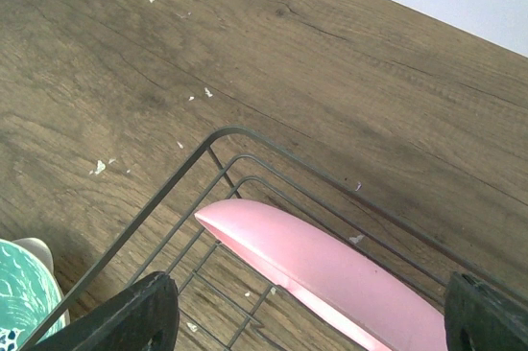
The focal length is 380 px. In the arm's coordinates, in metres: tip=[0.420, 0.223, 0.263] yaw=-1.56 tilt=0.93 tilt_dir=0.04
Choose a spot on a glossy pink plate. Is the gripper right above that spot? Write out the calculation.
Glossy pink plate: pixel (347, 289)
Where the gripper would land: (322, 340)
Gap right in the image ≈ 0.011 m
Gap up in the image ≈ 0.009 m
Image right, in the arm's axes = (cos(yaw), sin(yaw)) = (cos(-1.56), sin(-1.56)) = (0.011, -1.000)
Image up, in the arm's axes = (-sin(yaw), cos(yaw)) = (1.000, 0.011)
Move = gap right × image right + gap up × image up = 0.011 × (0.011, -1.000) + 0.009 × (1.000, 0.011) = (0.009, -0.011) m
Goal = tip + move = (0.420, 0.223) + (0.009, -0.011) = (0.429, 0.212) m
Length of the move = √(0.009² + (-0.011)²) = 0.014 m
Lined up (within 0.02 m)? 0.014 < 0.02, so yes
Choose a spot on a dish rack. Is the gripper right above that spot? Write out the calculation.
Dish rack: pixel (263, 172)
Where the gripper would land: (322, 340)
Gap right in the image ≈ -0.057 m
Gap up in the image ≈ 0.155 m
Image right, in the arm's axes = (cos(yaw), sin(yaw)) = (cos(-1.56), sin(-1.56)) = (0.011, -1.000)
Image up, in the arm's axes = (-sin(yaw), cos(yaw)) = (1.000, 0.011)
Move = gap right × image right + gap up × image up = -0.057 × (0.011, -1.000) + 0.155 × (1.000, 0.011) = (0.154, 0.059) m
Goal = tip + move = (0.420, 0.223) + (0.154, 0.059) = (0.574, 0.282) m
Length of the move = √(0.154² + 0.059²) = 0.165 m
Lined up (within 0.02 m)? 0.165 ≥ 0.02, so no
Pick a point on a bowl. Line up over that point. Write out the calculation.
Bowl: pixel (31, 293)
Where the gripper would land: (322, 340)
Gap right in the image ≈ -0.244 m
Gap up in the image ≈ 0.032 m
Image right, in the arm's axes = (cos(yaw), sin(yaw)) = (cos(-1.56), sin(-1.56)) = (0.011, -1.000)
Image up, in the arm's axes = (-sin(yaw), cos(yaw)) = (1.000, 0.011)
Move = gap right × image right + gap up × image up = -0.244 × (0.011, -1.000) + 0.032 × (1.000, 0.011) = (0.029, 0.244) m
Goal = tip + move = (0.420, 0.223) + (0.029, 0.244) = (0.449, 0.467) m
Length of the move = √(0.029² + 0.244²) = 0.246 m
Lined up to begin with (within 0.02 m)? 0.246 ≥ 0.02, so no
